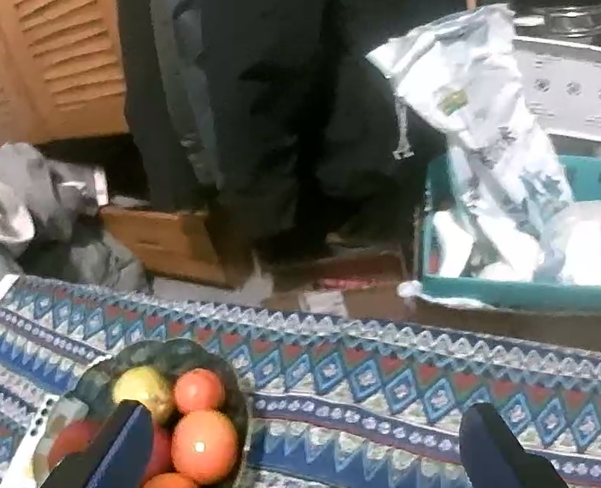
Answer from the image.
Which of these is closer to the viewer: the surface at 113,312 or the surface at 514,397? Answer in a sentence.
The surface at 514,397 is nearer the lens.

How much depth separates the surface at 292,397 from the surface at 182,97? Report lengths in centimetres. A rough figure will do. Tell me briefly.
About 22 centimeters.

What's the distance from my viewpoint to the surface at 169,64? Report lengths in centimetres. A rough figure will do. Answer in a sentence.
Its depth is about 60 centimeters.

